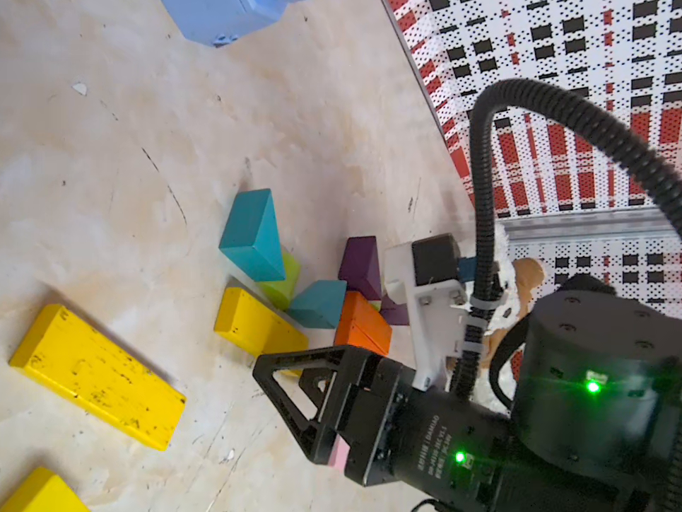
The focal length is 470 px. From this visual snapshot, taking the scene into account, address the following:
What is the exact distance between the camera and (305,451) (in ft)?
0.868

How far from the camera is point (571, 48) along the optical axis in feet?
2.157

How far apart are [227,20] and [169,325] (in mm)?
164

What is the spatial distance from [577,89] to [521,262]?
227 mm

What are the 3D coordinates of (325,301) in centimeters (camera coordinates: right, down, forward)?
(-1.4, 3.4, 37.3)

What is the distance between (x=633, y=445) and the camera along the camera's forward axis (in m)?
0.200

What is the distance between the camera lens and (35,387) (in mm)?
193

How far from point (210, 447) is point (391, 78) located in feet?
1.417

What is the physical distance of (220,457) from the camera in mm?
295

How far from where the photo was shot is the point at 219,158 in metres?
0.309

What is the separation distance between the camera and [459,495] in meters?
0.244

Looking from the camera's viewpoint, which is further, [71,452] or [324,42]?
[324,42]

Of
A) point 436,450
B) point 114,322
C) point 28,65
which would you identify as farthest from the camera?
point 436,450

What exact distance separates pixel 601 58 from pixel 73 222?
66.2 centimetres

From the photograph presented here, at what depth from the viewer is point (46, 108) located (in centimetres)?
20.7

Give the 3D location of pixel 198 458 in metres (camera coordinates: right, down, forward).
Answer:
(-0.089, 0.118, 0.277)

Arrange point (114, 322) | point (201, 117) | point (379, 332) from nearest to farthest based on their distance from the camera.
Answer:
point (114, 322) → point (201, 117) → point (379, 332)

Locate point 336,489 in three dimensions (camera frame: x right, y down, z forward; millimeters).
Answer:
(-6, 202, 428)

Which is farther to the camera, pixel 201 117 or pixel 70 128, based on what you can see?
pixel 201 117

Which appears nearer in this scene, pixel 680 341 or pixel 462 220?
pixel 680 341

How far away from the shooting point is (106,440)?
0.729 feet

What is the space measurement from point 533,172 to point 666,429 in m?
0.720

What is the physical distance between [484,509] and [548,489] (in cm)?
3.1
